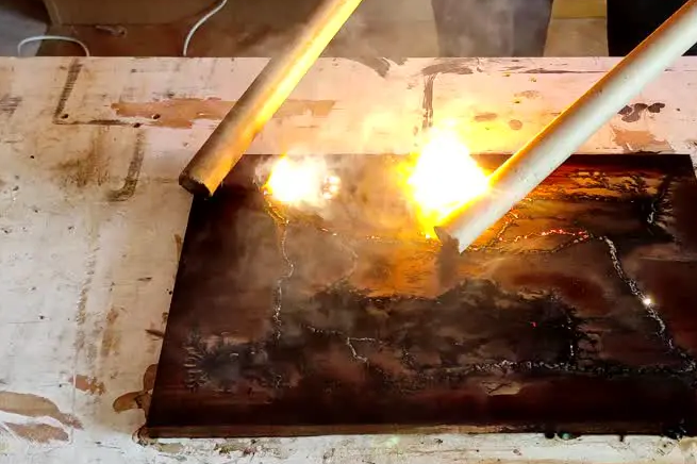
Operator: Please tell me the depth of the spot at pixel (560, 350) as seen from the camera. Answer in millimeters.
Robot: Approx. 688 mm.
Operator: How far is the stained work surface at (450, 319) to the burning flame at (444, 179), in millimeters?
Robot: Approx. 131 mm.
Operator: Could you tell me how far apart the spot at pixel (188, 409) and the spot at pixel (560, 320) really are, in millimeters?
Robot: Approx. 247 mm.
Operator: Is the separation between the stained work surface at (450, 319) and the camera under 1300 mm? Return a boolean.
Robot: True
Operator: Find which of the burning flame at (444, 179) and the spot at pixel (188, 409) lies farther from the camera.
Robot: The burning flame at (444, 179).
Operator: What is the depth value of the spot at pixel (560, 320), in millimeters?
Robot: Approx. 700 mm.
